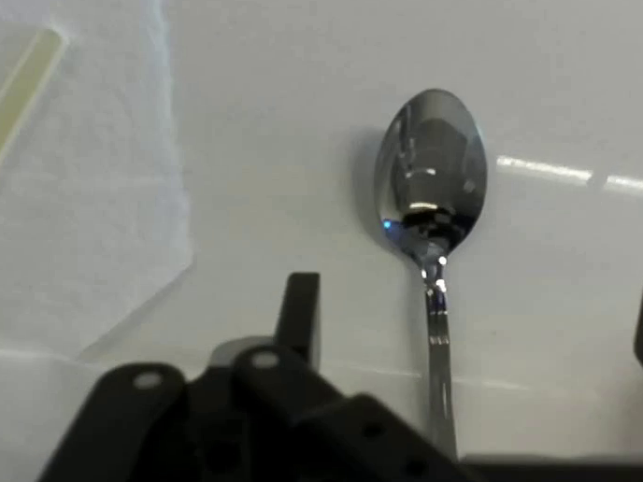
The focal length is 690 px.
Q1. depth of the spoon near <435, 208>
Round it. Say it as you would aloud.
A1. Twenty centimetres

Q2. what depth is the spot at pixel <382, 363> at
Round it. Say it as you would aloud.
A2. Twenty-three centimetres

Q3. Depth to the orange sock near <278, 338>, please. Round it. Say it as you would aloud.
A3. Not in frame

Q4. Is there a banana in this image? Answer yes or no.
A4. No

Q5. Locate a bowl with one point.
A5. Not found

Q6. Do you have the napkin in sight? Answer yes or no.
A6. Yes

